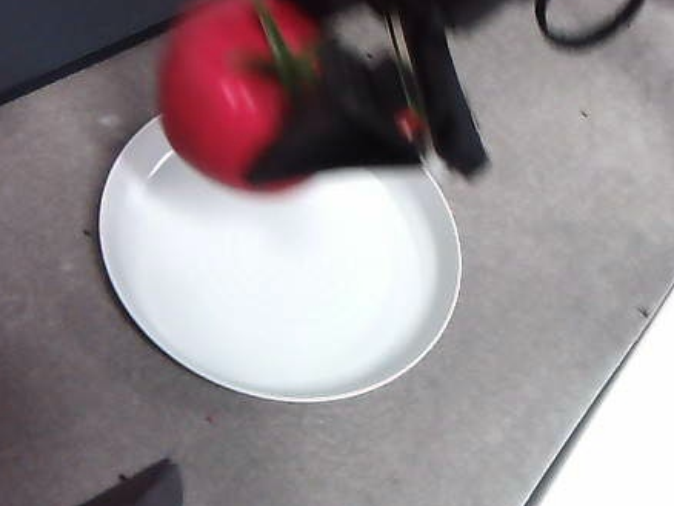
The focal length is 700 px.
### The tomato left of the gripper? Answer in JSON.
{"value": true}

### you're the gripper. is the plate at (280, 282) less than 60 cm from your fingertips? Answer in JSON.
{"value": true}

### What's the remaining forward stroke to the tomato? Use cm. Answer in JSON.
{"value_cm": 16.7}

